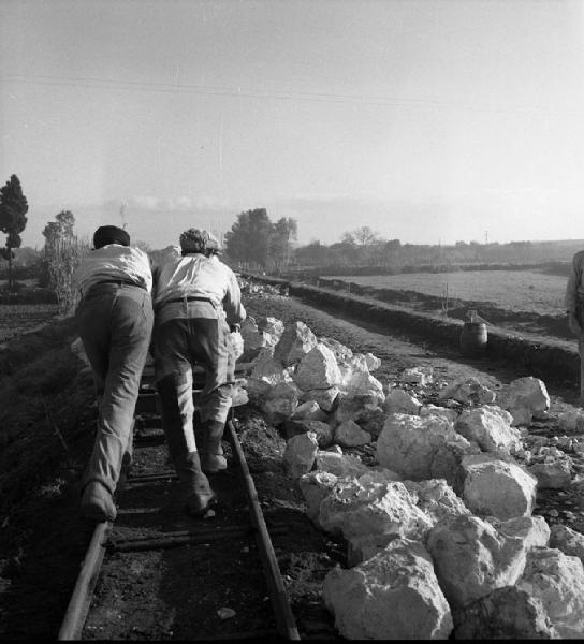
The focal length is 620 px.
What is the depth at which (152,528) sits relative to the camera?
3.72 meters

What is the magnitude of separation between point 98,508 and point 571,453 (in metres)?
4.10

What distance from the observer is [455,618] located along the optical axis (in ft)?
8.45

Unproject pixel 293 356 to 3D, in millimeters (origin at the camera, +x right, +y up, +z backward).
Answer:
(19, -405, -7207)

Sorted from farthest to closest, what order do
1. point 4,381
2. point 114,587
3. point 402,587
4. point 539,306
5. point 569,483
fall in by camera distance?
point 539,306, point 4,381, point 569,483, point 114,587, point 402,587

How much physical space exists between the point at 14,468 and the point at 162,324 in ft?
12.7

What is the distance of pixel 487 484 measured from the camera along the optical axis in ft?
12.7

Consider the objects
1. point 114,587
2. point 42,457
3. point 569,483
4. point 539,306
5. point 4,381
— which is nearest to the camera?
point 114,587

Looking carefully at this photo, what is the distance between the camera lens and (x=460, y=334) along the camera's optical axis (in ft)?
45.4

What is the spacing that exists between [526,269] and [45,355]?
39.7m

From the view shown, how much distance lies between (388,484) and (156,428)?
123 inches

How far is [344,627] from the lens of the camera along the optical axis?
8.43 feet

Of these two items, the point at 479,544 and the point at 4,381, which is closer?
the point at 479,544

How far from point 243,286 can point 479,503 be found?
25644 mm

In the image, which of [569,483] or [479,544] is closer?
[479,544]

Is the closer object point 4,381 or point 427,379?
point 427,379

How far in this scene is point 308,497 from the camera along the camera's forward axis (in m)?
3.98

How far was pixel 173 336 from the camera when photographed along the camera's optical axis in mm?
4055

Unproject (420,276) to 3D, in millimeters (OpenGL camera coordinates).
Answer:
(9299, 3307, -45000)

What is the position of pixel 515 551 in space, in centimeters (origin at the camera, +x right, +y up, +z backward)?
(99, -102, -275)

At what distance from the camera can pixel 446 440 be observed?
15.0 ft

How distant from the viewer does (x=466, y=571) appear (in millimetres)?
2668

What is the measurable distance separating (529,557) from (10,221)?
46785 millimetres
